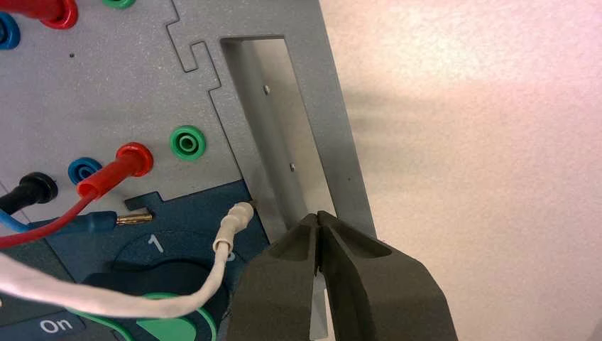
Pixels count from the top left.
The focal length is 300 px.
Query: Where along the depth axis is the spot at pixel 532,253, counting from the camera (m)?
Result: 0.230
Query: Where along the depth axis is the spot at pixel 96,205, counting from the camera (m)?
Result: 0.143
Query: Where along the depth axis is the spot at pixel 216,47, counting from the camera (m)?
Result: 0.115
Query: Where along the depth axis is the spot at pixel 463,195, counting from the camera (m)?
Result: 0.212
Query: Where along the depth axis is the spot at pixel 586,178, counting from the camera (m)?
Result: 0.203
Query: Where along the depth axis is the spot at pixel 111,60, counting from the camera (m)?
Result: 0.119
